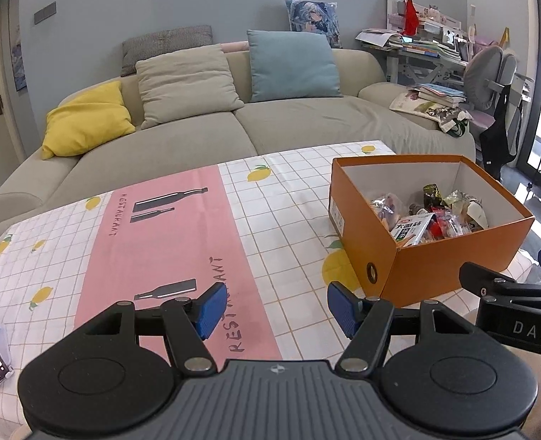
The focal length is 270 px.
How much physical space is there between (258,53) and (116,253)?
1127mm

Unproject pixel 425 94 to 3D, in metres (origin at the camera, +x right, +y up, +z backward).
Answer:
(0.725, 0.598, -0.994)

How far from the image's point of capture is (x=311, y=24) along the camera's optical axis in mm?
1196

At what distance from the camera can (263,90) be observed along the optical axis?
1.148m

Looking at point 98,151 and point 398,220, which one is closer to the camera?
point 398,220

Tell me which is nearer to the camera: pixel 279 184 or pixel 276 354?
pixel 276 354

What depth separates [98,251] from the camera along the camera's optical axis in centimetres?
43.0

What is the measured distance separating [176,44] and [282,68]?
56.6 cm

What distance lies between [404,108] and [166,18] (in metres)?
1.335

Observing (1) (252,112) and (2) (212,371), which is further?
(1) (252,112)

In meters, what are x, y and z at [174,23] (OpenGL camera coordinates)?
(-0.537, 1.082, -1.094)

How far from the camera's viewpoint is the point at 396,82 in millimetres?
1428

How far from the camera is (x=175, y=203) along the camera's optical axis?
0.535 meters

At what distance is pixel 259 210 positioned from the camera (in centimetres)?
49.7

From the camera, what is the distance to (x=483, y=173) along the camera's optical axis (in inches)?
14.53

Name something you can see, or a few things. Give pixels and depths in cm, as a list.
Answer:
- tablecloth (162, 243): 43.9 cm
- beige sofa (240, 129): 89.4 cm

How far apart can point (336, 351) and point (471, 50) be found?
2.267m

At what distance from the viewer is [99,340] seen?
6.2cm
